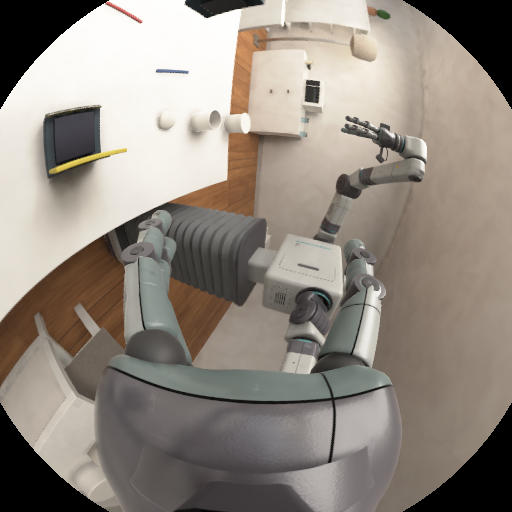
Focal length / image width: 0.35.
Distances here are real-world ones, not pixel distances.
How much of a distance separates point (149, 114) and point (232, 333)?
3566mm

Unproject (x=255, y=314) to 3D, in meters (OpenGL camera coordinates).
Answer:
(-0.011, -1.282, -3.754)

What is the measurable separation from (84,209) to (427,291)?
2866 millimetres

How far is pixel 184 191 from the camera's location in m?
0.65

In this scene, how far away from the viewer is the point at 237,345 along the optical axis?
10.152 feet

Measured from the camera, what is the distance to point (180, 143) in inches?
20.85

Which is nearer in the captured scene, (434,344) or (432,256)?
(434,344)

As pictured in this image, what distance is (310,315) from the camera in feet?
1.50

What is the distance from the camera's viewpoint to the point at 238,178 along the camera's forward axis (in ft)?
8.62

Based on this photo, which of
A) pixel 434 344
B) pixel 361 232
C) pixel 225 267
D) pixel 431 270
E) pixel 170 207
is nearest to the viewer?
pixel 225 267

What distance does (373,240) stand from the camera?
3017 mm

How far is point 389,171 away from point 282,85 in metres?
2.61

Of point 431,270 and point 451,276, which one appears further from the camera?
point 431,270

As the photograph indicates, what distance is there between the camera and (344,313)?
0.218ft

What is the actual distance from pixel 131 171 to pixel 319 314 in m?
0.69

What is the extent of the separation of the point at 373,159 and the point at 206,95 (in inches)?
118.67

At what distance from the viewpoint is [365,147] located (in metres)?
2.23

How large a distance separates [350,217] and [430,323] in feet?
7.68

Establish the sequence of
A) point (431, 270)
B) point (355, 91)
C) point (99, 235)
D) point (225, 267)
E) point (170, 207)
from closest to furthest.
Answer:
point (99, 235)
point (225, 267)
point (170, 207)
point (431, 270)
point (355, 91)

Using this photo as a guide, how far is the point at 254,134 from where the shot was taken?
8.605 feet

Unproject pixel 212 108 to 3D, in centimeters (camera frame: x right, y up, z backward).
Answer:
(-19.6, 66.5, -59.1)

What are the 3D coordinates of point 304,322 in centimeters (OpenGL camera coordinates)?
(13.5, -18.5, -45.9)

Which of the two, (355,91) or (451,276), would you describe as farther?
(355,91)
